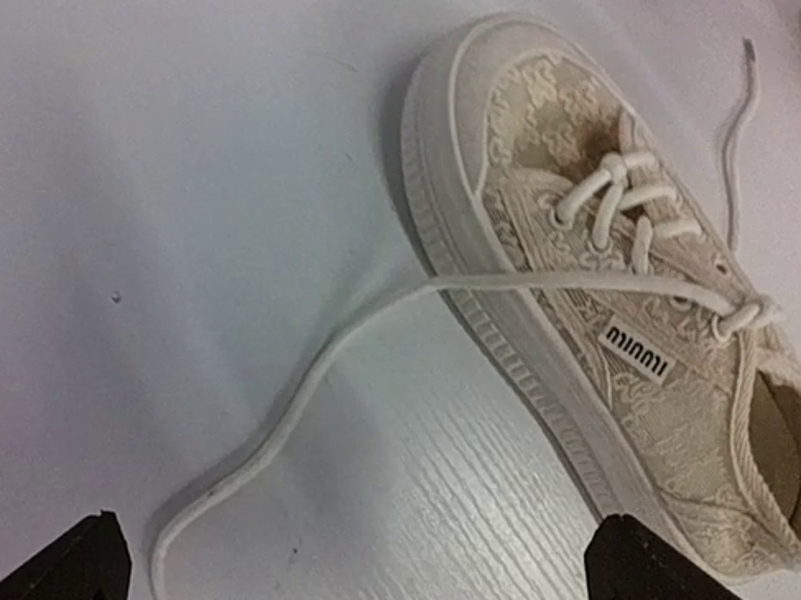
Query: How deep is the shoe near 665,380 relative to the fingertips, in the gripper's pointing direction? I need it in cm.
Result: The shoe near 665,380: 6.0 centimeters.
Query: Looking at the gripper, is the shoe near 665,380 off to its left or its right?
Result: Right, that's it.
